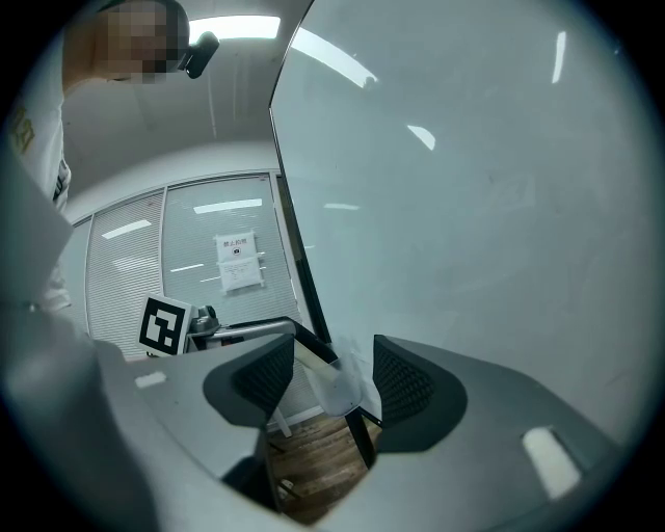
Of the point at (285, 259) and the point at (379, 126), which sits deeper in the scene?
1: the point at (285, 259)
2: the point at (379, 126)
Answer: 1: the point at (285, 259)
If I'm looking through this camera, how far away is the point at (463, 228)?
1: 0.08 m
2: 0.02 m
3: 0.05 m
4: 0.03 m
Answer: 1: 0.08 m
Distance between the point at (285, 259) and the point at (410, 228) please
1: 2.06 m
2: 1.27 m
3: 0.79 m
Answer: 2: 1.27 m
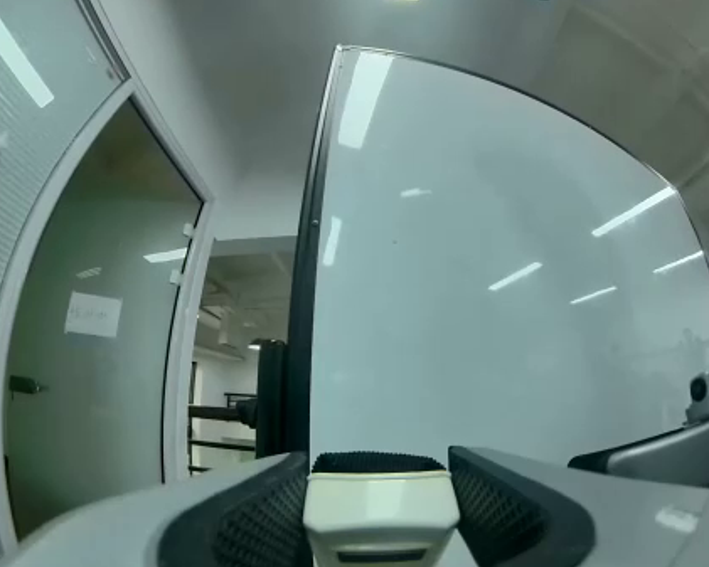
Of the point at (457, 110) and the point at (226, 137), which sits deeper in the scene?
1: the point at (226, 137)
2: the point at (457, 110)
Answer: 1: the point at (226, 137)
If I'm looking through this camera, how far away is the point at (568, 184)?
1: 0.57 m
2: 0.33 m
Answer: 2: 0.33 m
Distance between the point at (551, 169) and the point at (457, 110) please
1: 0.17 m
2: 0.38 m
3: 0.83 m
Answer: 1: 0.17 m
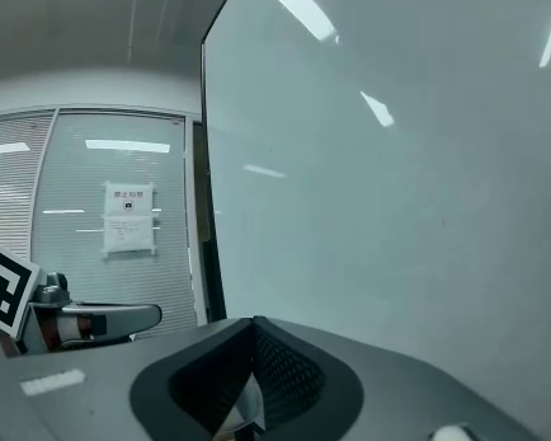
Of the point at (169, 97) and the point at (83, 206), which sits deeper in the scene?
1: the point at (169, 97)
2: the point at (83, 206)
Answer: 1: the point at (169, 97)
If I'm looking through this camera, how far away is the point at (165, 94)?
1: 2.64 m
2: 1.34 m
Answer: 2: 1.34 m
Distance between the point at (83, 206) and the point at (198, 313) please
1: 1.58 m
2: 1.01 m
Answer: 2: 1.01 m
